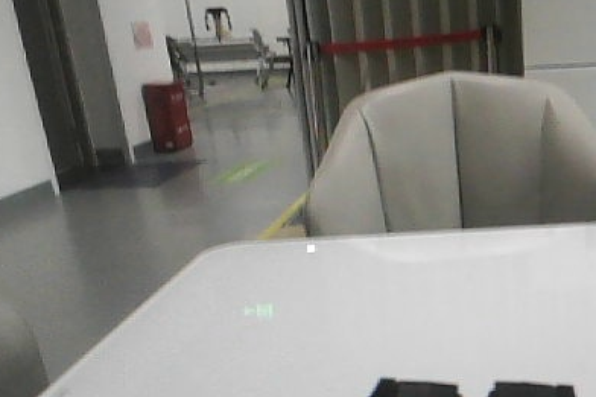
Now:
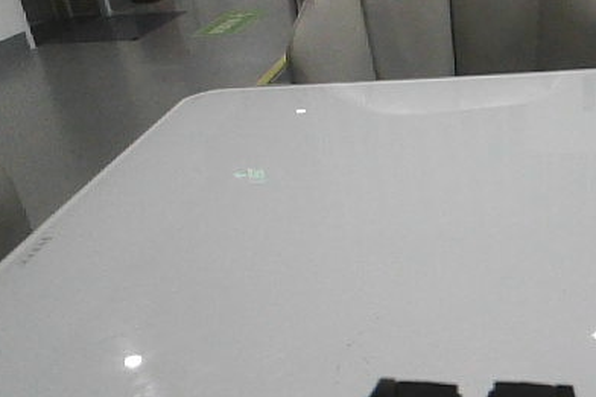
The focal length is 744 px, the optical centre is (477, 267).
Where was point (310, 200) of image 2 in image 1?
[323, 350]
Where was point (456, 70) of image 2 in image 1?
[463, 223]
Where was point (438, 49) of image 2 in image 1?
[446, 204]
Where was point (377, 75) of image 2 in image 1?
[388, 227]
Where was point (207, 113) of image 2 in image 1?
[226, 264]
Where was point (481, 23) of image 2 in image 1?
[487, 178]
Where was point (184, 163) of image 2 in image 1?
[202, 313]
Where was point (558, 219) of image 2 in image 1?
[563, 371]
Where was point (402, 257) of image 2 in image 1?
out of view
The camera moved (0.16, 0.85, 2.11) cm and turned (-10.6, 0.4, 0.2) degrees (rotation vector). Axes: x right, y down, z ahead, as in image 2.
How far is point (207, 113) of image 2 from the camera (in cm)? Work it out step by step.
In image 1: (226, 264)
Lens distortion: small
Corrected for the turn = (226, 264) rotated by (10.6, -0.4, -0.2) degrees = (215, 125)
Disparity in y = 125 - 113 = 12 px
Pixels from centre = 125 - 267 = -142 px
Depth = (focal length * move down - pixels from centre * move ahead) / disparity = (744 * 0.85 - (-142) * 2.11) / 12 = (632.4 - (-299.62)) / 12 = 932.02 / 12 = 77.7 cm
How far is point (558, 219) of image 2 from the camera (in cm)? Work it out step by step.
In image 1: (563, 371)
Lens distortion: small
Corrected for the turn = (563, 371) rotated by (10.6, -0.4, -0.2) degrees = (557, 232)
Disparity in y = 232 - 219 = 13 px
Pixels from centre = 232 - 267 = -35 px
Depth = (focal length * move down - pixels from centre * move ahead) / disparity = (744 * 0.85 - (-35) * 2.11) / 13 = (632.4 - (-73.85)) / 13 = 706.25 / 13 = 54.3 cm
